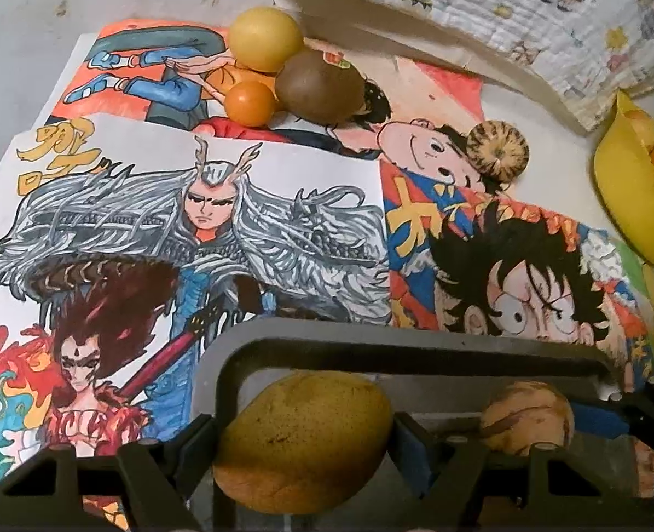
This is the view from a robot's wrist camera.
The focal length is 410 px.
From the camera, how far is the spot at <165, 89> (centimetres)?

26 centimeters

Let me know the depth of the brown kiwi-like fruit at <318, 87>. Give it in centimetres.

26 centimeters

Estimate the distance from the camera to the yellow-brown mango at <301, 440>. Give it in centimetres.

12 centimeters

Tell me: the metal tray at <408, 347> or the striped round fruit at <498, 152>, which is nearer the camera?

the metal tray

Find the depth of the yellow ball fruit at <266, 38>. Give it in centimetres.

28 centimeters

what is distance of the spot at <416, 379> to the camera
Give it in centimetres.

21 centimeters

